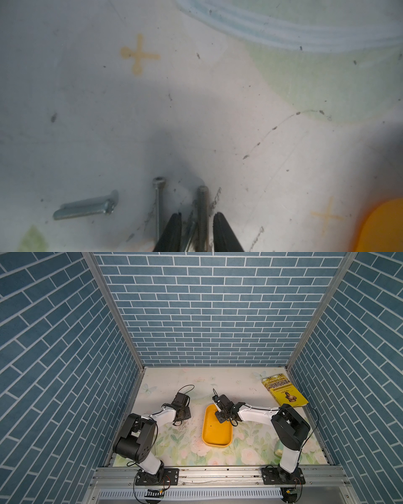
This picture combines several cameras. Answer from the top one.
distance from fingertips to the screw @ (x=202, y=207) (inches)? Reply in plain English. The gap from the gripper tips to the screw @ (x=202, y=207) is around 0.2 inches.
